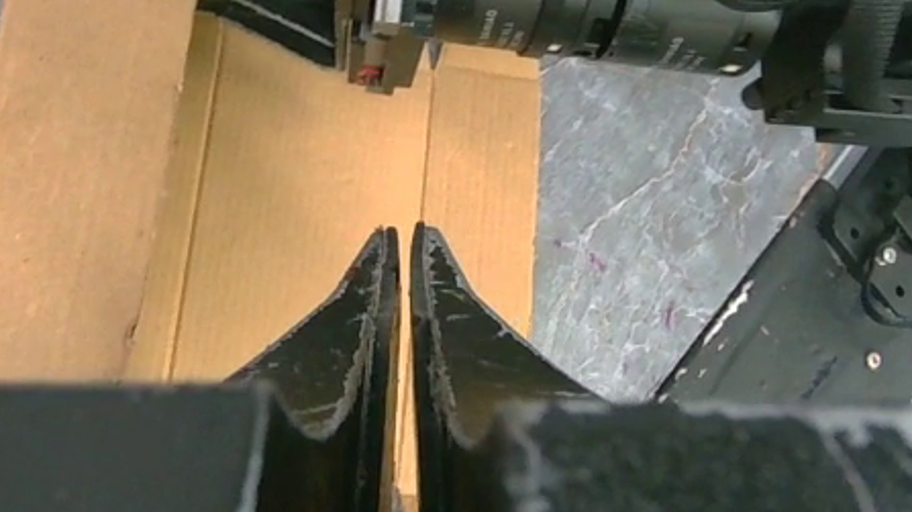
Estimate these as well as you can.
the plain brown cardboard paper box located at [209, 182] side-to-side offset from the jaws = left 8 cm
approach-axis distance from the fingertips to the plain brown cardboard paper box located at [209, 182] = 10 cm
